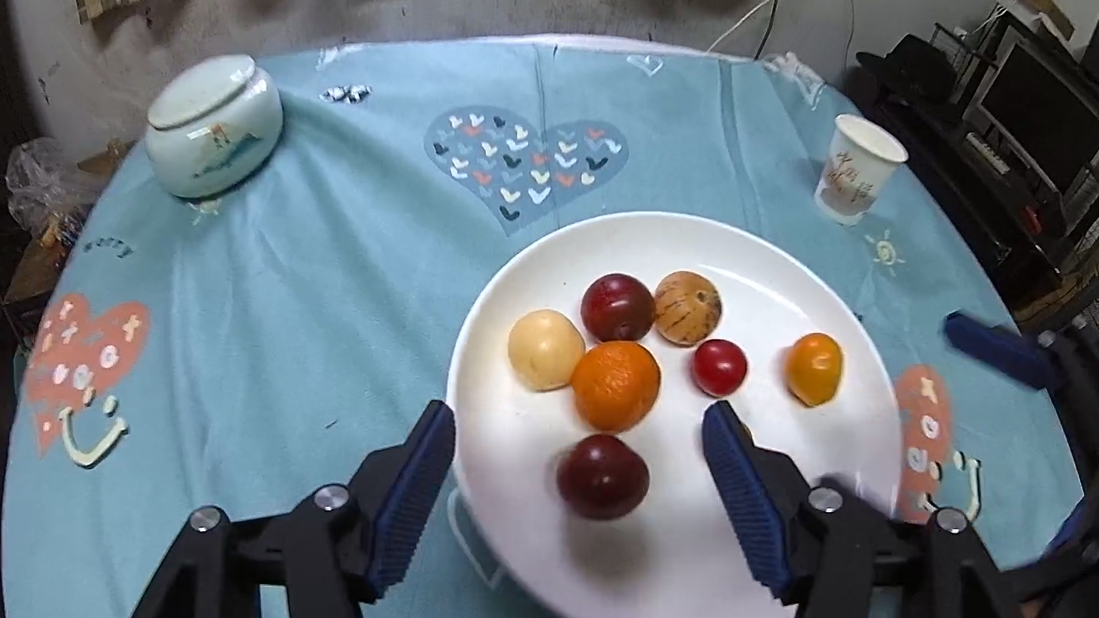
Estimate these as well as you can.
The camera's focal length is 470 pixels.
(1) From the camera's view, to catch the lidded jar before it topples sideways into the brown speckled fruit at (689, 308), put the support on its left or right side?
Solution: right
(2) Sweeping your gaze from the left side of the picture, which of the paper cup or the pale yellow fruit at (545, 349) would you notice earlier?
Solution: the pale yellow fruit
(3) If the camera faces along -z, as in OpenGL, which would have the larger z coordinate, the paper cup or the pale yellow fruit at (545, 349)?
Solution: the pale yellow fruit
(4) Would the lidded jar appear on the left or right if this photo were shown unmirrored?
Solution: left
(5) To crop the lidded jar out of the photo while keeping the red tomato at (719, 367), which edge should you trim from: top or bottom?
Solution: top
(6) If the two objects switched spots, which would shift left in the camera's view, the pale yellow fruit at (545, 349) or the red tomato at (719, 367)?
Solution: the red tomato
